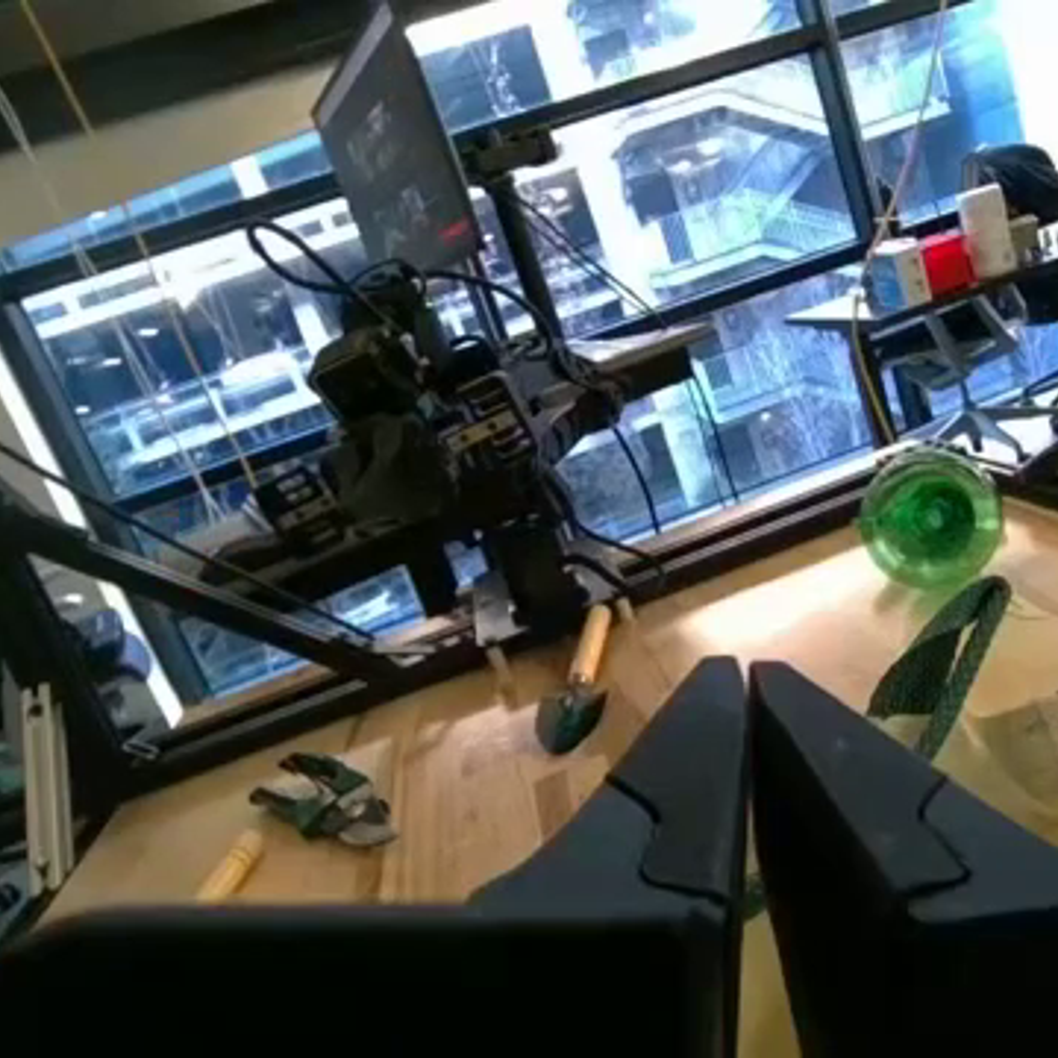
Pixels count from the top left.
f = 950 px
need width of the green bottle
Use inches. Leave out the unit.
3.4
